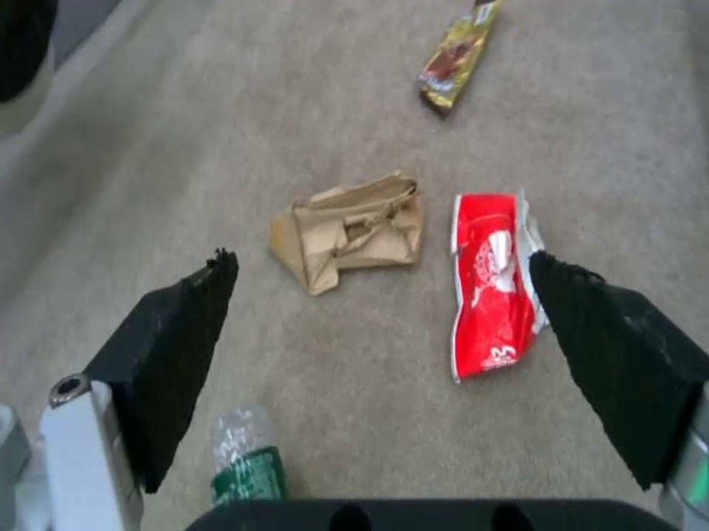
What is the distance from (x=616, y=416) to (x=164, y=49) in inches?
32.60

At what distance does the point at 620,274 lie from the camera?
358 mm

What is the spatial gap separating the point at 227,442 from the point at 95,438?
0.26 m

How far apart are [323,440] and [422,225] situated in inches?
7.84

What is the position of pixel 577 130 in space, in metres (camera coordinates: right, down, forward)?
(0.278, -0.130, 0.444)

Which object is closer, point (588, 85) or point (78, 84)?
point (588, 85)

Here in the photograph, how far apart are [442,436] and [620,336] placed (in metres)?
0.26

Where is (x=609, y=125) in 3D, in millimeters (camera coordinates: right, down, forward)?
(314, -133, 439)

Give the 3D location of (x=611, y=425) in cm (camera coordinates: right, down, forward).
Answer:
(6.5, 3.0, 9.0)

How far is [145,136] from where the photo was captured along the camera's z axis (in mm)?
587

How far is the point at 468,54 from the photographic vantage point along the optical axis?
516 millimetres

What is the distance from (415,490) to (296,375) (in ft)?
0.46

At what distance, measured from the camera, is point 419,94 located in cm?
52.2

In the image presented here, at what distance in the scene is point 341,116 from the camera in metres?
0.53

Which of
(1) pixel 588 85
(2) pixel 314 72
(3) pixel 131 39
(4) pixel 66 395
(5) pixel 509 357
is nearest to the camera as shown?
(4) pixel 66 395

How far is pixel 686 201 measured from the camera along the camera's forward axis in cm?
38.0

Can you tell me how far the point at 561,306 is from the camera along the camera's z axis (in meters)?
0.11

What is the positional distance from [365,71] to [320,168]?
0.16 m

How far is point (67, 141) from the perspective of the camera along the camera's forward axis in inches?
24.28

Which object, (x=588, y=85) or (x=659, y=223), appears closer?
(x=659, y=223)

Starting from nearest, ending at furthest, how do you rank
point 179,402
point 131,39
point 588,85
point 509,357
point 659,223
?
point 179,402, point 509,357, point 659,223, point 588,85, point 131,39

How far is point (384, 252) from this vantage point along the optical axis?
0.39 meters
